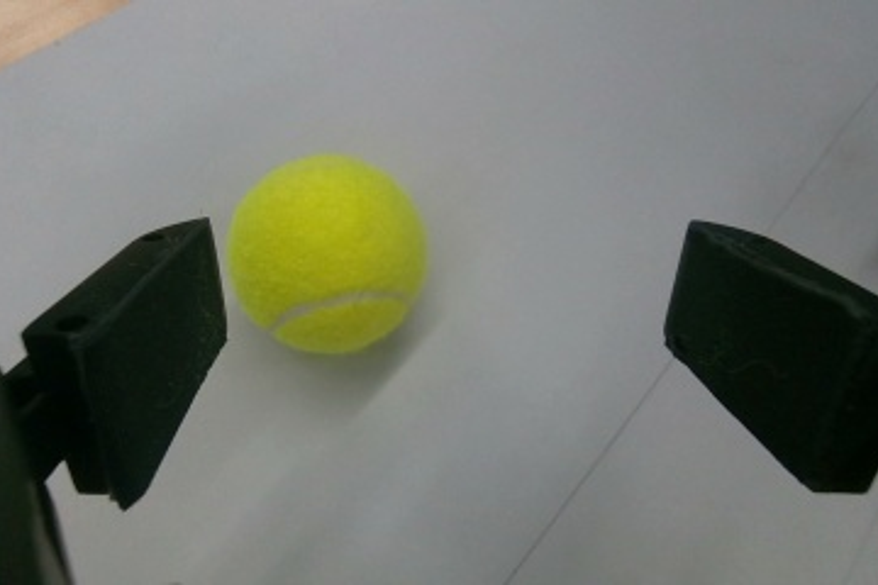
Would you mind estimating how wide the tennis ball is?
Roughly 62 mm.
What depth would a depth sensor at the camera report for the tennis ball?
Roughly 151 mm.
